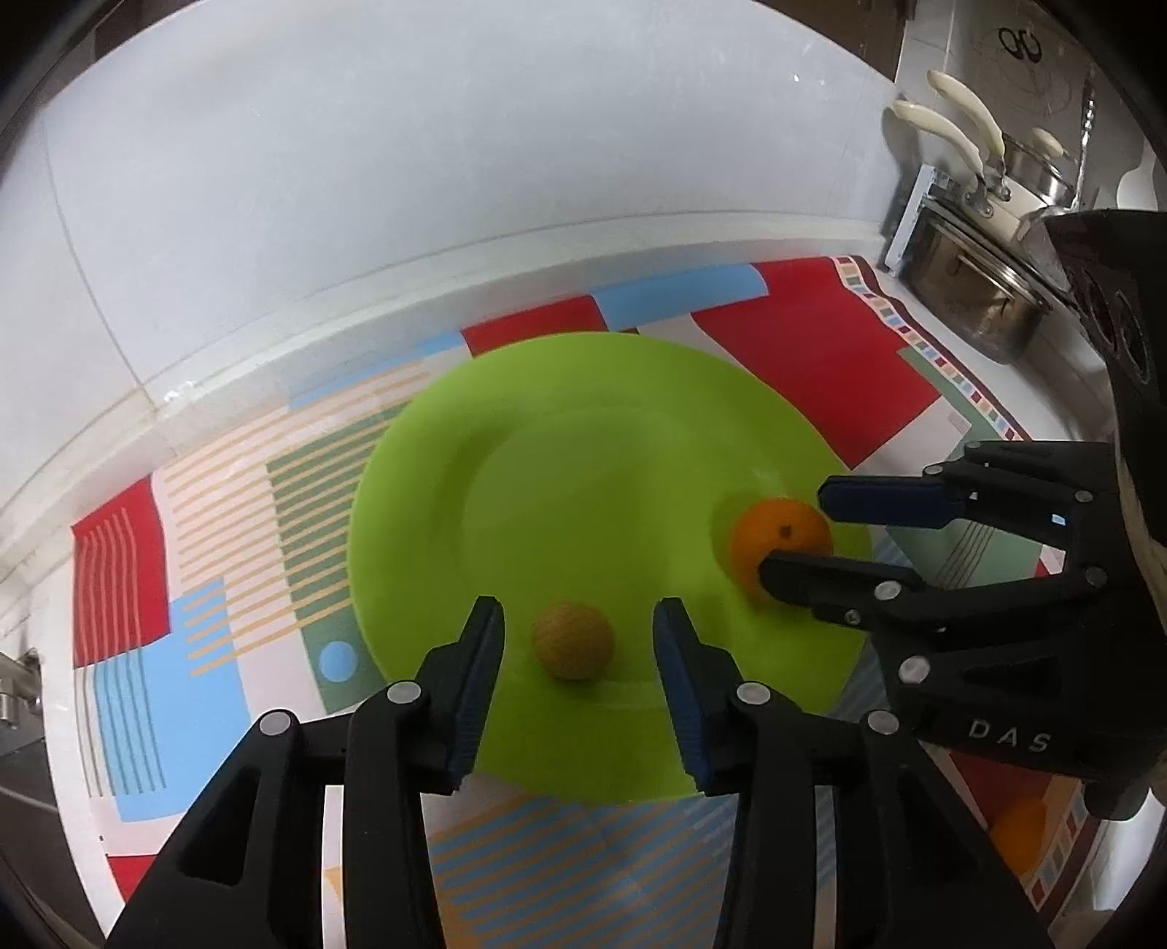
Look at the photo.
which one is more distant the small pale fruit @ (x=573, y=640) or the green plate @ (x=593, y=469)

The green plate

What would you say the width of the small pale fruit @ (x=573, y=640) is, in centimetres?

2.6 centimetres

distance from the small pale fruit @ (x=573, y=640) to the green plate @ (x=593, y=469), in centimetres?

8.5 centimetres

